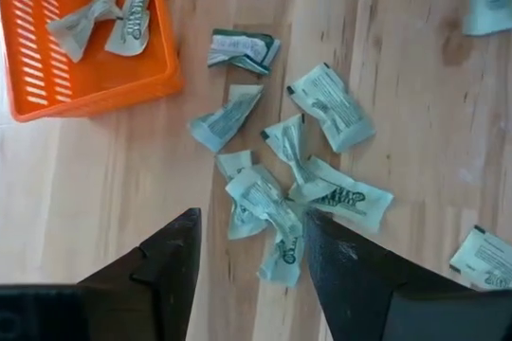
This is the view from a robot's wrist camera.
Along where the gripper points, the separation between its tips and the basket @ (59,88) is 6 inches.
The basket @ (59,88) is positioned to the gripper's left.
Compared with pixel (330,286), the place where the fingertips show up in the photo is higher.
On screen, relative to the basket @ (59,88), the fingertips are lower.
